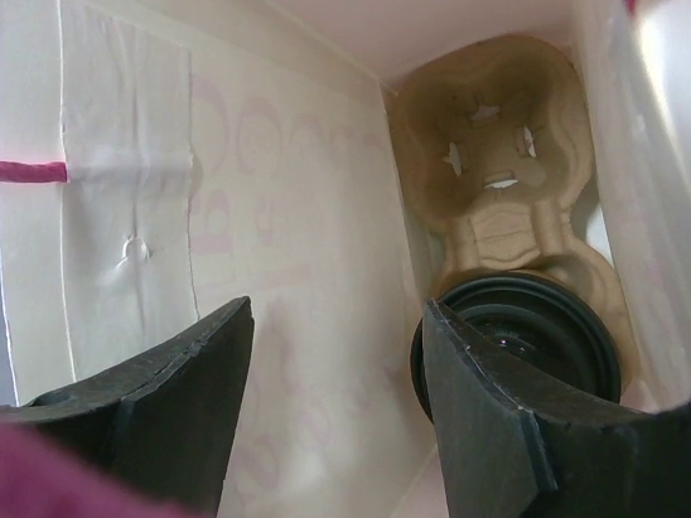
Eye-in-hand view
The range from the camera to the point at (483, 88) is 0.288 metres.
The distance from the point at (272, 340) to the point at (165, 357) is 0.077 metres.
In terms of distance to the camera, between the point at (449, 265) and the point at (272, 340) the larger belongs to the point at (449, 265).
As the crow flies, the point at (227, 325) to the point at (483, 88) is 0.231 metres.
